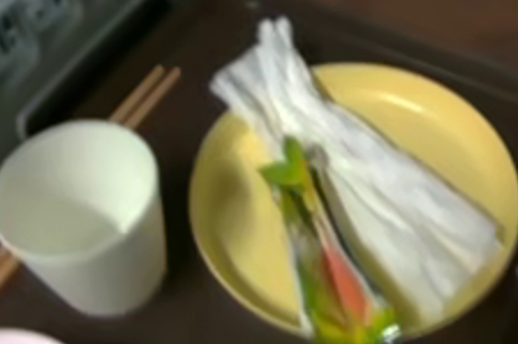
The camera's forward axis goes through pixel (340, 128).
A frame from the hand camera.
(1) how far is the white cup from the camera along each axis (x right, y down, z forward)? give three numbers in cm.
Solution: (-13.5, 3.1, 38.6)
